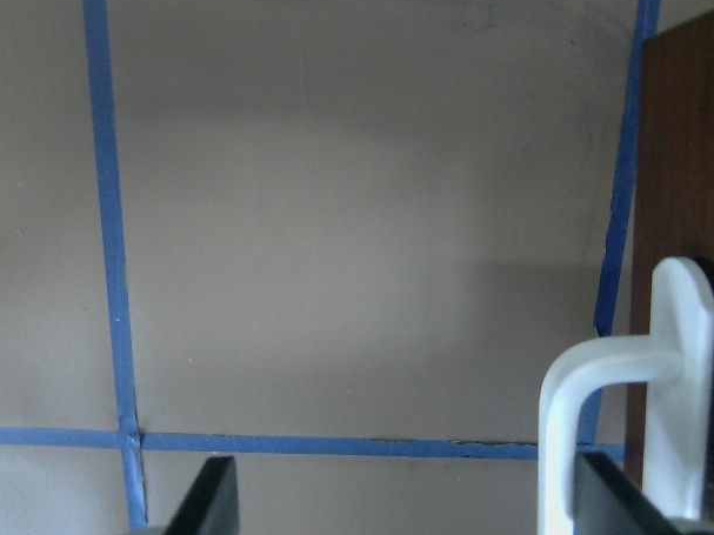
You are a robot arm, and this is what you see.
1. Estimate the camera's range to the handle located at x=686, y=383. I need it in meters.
0.169
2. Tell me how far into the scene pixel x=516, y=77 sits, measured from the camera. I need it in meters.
0.242
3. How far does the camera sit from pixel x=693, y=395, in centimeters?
16.6
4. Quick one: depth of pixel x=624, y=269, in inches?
10.4
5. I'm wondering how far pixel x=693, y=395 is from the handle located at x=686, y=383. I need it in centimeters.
0.4
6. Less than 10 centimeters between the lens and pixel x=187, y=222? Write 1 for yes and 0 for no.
0
